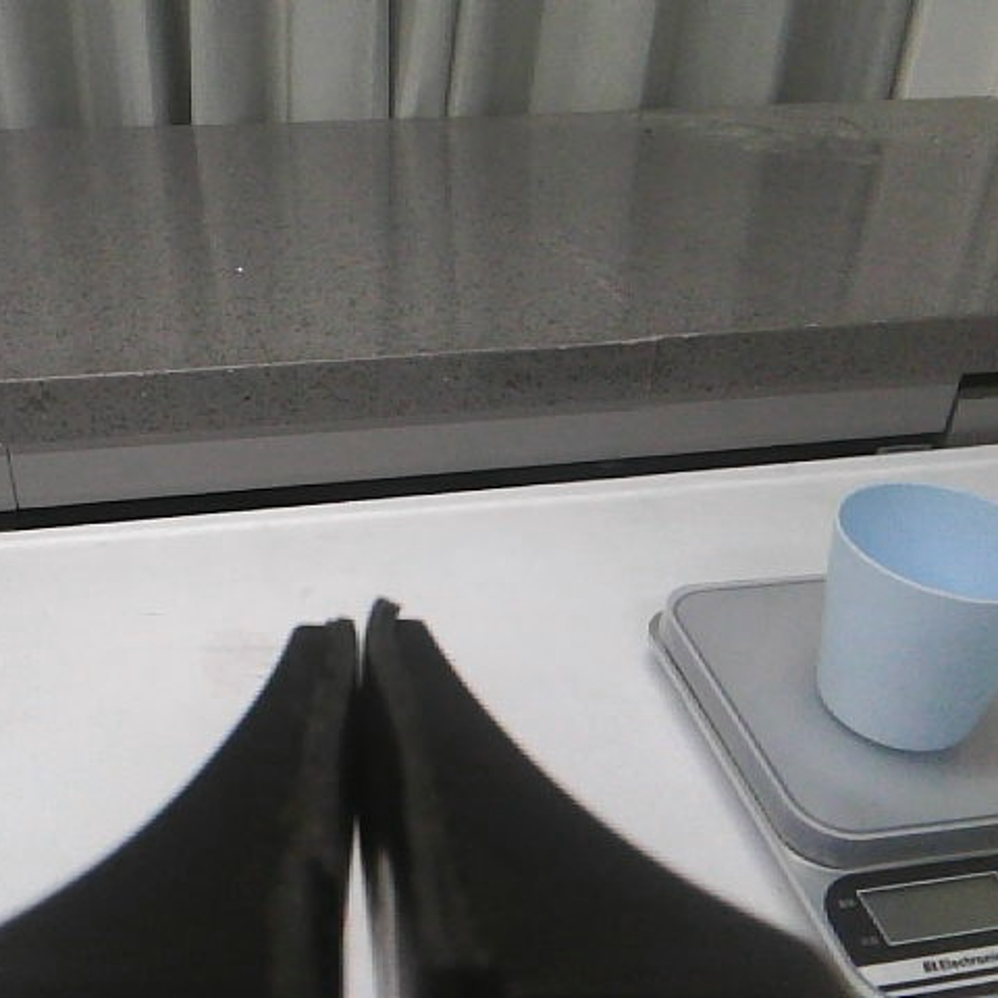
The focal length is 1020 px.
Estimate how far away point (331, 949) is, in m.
0.07
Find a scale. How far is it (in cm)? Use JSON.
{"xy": [893, 843], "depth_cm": 36.1}
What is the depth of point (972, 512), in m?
0.39
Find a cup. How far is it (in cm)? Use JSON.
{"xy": [922, 603], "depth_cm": 35.4}
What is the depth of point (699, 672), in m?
0.43
